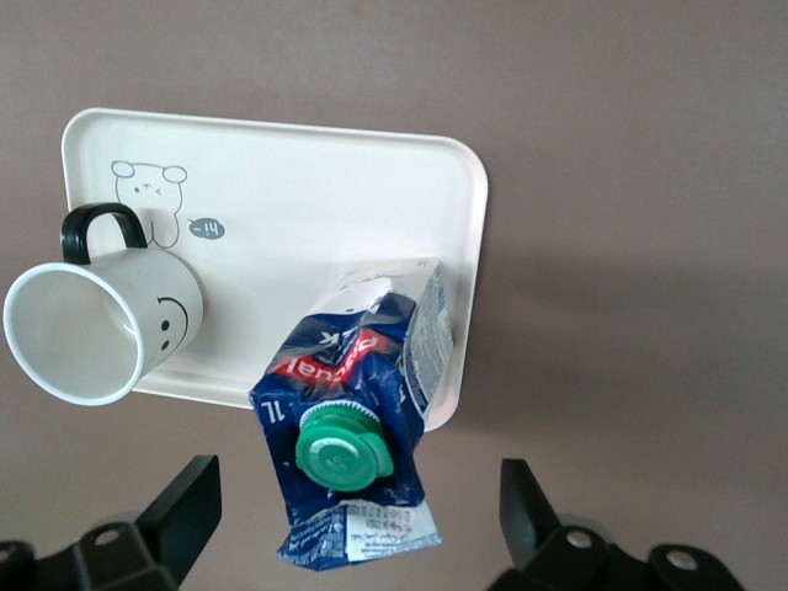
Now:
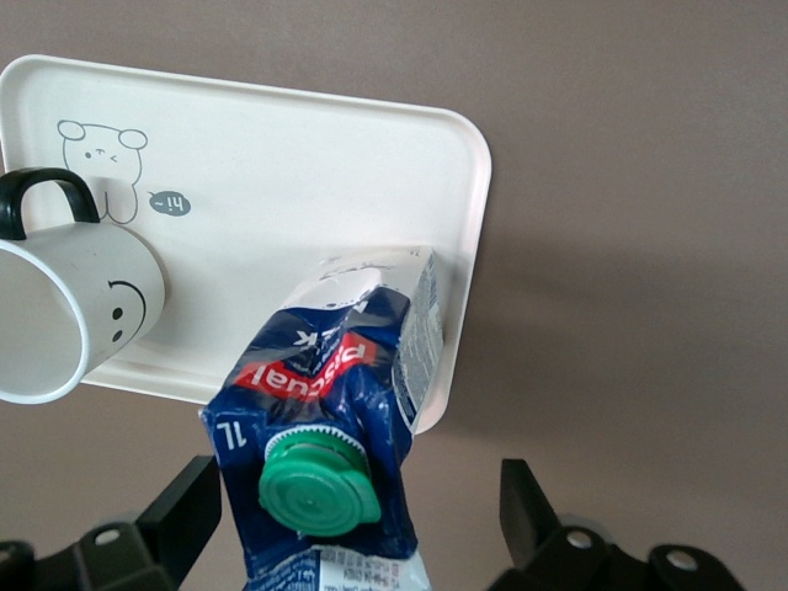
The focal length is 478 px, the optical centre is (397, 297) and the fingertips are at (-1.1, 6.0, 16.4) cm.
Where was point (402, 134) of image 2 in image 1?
[407, 160]
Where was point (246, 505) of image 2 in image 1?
[286, 466]
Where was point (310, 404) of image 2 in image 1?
[334, 387]
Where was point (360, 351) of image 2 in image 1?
[373, 342]
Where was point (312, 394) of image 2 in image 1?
[336, 380]
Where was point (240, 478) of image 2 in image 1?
[281, 444]
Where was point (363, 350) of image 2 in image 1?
[376, 341]
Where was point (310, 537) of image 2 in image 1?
[338, 493]
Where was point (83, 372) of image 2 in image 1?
[138, 376]
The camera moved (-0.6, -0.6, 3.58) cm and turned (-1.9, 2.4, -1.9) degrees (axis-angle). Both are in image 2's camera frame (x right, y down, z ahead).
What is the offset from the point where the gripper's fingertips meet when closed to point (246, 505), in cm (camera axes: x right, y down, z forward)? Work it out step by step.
In image 1: (286, 466)
Lens distortion: small
Without the rotation = (286, 466) rotated by (1.9, -2.4, 1.9) degrees = (261, 446)
Parallax in y = 446 − 505 = -59 px
Pixels from centre = 446 − 297 = 149 px
Depth = (focal length × move down − pixels from centre × move ahead) / parallax = (478 × (-0.6) − 149 × 3.58) / (-59) = (-286.8 − 533.42) / (-59) = -820.22 / (-59) = 13.9 cm
Right of the camera = (x − centre x) × depth / focal length = (246 − 397) × 13.9 / 478 = -4.4 cm
Down from the camera = (y − centre y) × depth / focal length = (505 − 297) × 13.9 / 478 = 6.0 cm
Offset = (right, down, depth) − fingertips = (-4.4, 6.0, 13.9) − (-1.1, 6.0, 16.4) = (-3.3, 0.0, -2.5) cm
Would the fingertips close on that exact spot? maybe
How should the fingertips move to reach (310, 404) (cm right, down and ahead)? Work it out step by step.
In image 1: (334, 387)
Lens distortion: small
Without the rotation = (334, 387) rotated by (1.9, -2.4, 1.9) degrees = (311, 369)
Parallax in y = 369 − 404 = -35 px
Pixels from centre = 369 − 297 = 72 px
Depth = (focal length × move down − pixels from centre × move ahead) / parallax = (478 × (-0.6) − 72 × 3.58) / (-35) = (-286.8 − 257.76) / (-35) = -544.56 / (-35) = 15.6 cm
Right of the camera = (x − centre x) × depth / focal length = (310 − 397) × 15.6 / 478 = -2.8 cm
Down from the camera = (y − centre y) × depth / focal length = (404 − 297) × 15.6 / 478 = 3.5 cm
Offset = (right, down, depth) − fingertips = (-2.8, 3.5, 15.6) − (-1.1, 6.0, 16.4) = (-1.7, -2.5, -0.8) cm
Would the fingertips close on that exact spot? no
